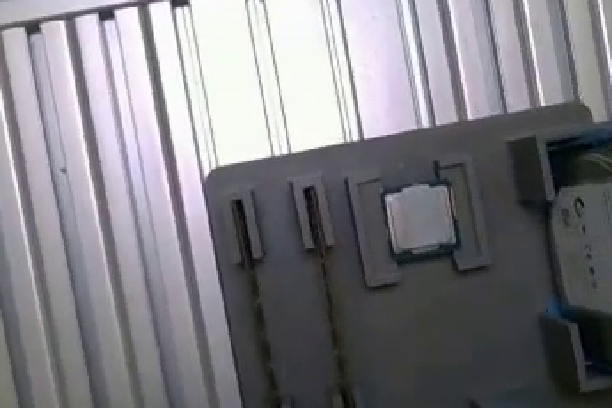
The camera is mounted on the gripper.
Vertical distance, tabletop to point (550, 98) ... 0 in
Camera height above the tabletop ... 15 in
